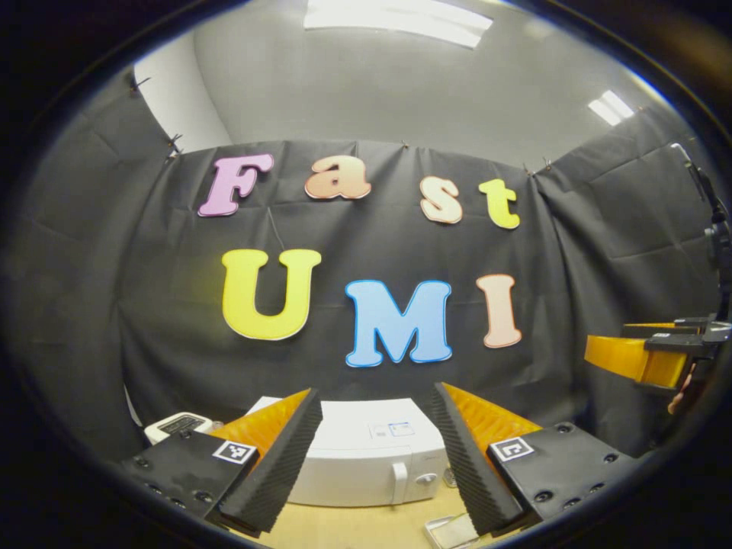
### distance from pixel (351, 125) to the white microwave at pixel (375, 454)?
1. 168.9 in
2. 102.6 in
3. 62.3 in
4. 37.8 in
2

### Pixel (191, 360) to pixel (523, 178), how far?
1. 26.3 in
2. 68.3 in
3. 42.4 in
2

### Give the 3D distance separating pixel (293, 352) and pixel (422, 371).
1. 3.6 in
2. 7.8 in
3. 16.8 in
3

